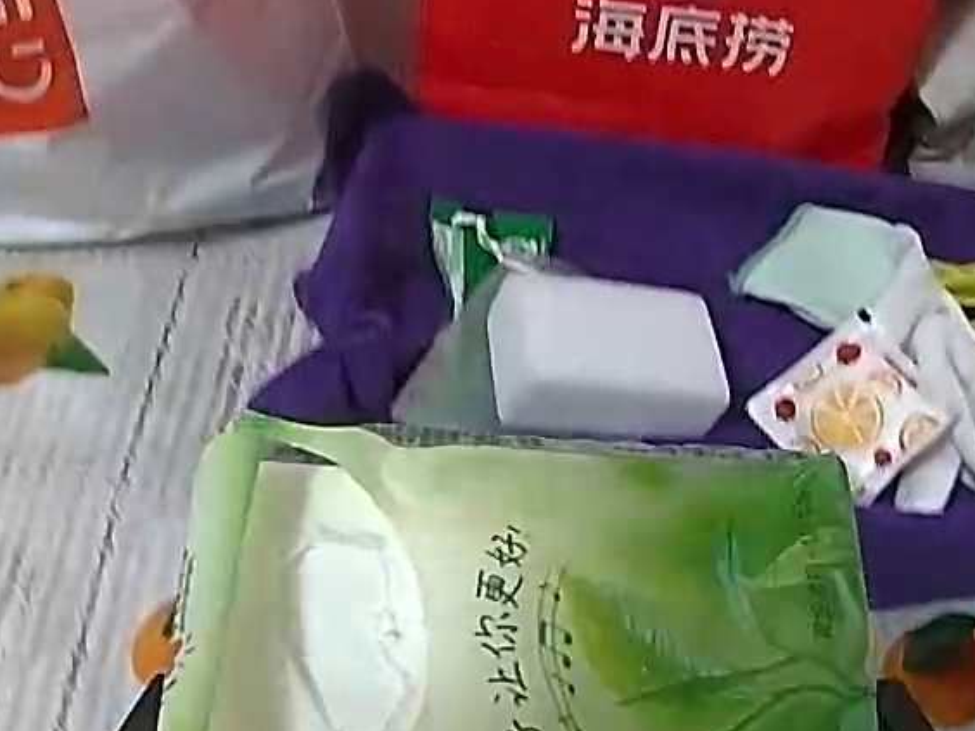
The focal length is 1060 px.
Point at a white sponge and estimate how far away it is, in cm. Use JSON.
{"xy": [588, 353], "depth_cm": 36.6}
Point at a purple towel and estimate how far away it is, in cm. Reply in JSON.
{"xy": [654, 213], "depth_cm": 47.1}
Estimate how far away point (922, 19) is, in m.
0.430
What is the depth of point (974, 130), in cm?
49.1
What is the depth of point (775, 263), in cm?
45.1
